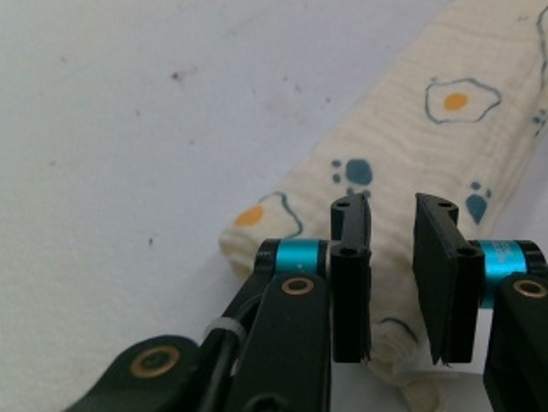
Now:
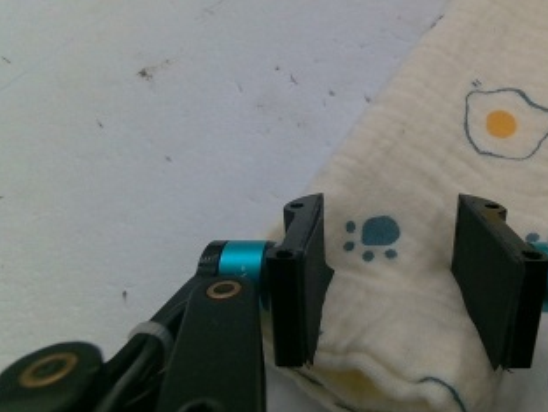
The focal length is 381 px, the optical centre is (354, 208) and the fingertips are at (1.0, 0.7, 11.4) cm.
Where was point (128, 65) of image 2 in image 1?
[163, 69]
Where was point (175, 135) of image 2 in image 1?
[199, 125]
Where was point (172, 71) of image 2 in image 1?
[199, 75]
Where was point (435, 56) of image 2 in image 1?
[404, 66]
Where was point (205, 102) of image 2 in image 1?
[225, 101]
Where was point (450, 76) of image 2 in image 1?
[414, 77]
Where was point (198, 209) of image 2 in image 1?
[214, 181]
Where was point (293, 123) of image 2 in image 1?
[295, 121]
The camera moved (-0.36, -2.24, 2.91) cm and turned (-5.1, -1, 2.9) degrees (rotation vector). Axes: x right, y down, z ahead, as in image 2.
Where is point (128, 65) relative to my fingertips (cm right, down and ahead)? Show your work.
Same point in image 1: (163, 69)
Lens distortion: small
With the camera's turn undone = (163, 69) rotated by (5.1, 1, -2.9) degrees = (157, 41)
Parallax in x = 157 − 128 = 29 px
Pixels from centre = 157 − 354 = -197 px
Depth = (focal length × move right − pixels from centre × move ahead) / parallax = (381 × (-0.36) − (-197) × 2.91) / 29 = (-137.16 − (-573.27)) / 29 = 436.11 / 29 = 15.0 cm
Right of the camera = (x − centre x) × depth / focal length = (128 − 354) × 15.0 / 381 = -8.9 cm
Down from the camera = (y − centre y) × depth / focal length = (65 − 208) × 15.0 / 381 = -5.6 cm
From the fingertips = (right, down, depth) − fingertips = (-8.9, -5.6, 15.0) − (1.0, 0.7, 11.4) = (-9.9, -6.3, 3.6) cm
Between the fingers? no
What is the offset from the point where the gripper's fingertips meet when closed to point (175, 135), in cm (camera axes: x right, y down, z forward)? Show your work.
Same point in image 1: (199, 125)
Lens distortion: small
With the camera's turn undone = (199, 125) rotated by (5.1, 1, -2.9) degrees = (198, 97)
Parallax in y = 97 − 135 = -38 px
Pixels from centre = 97 − 208 = -111 px
Depth = (focal length × move down − pixels from centre × move ahead) / parallax = (381 × (-2.24) − (-111) × 2.91) / (-38) = (-853.44 − (-323.01)) / (-38) = -530.43 / (-38) = 14.0 cm
Right of the camera = (x − centre x) × depth / focal length = (175 − 354) × 14.0 / 381 = -6.6 cm
Down from the camera = (y − centre y) × depth / focal length = (135 − 208) × 14.0 / 381 = -2.7 cm
From the fingertips = (right, down, depth) − fingertips = (-6.6, -2.7, 14.0) − (1.0, 0.7, 11.4) = (-7.6, -3.4, 2.6) cm
Between the fingers? no
